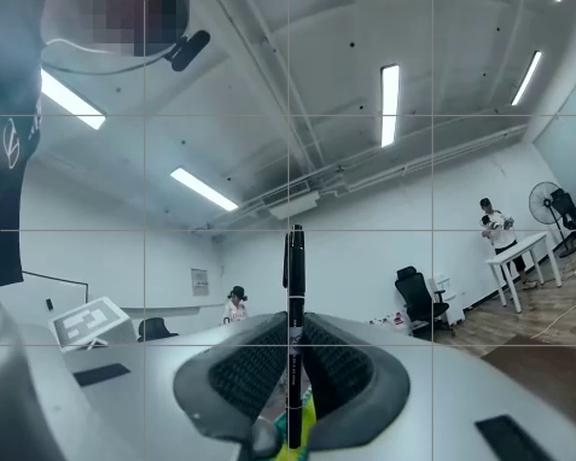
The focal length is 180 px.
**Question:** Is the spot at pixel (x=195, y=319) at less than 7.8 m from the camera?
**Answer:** yep

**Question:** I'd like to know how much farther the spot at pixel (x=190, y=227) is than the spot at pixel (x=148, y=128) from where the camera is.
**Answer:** The gap is 1.95 m.

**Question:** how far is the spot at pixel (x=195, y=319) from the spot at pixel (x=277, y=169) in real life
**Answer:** 3.30 m

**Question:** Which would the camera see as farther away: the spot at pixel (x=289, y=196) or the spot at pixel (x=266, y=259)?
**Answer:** the spot at pixel (x=266, y=259)

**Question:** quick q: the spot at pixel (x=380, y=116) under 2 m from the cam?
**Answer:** nope

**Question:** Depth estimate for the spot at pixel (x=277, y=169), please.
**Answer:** It's about 3.35 m away.

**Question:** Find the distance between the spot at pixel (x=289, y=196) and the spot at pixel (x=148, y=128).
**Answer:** Straight line: 2.41 m.

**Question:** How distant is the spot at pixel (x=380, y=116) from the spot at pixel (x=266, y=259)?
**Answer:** Best guess: 3.67 m.

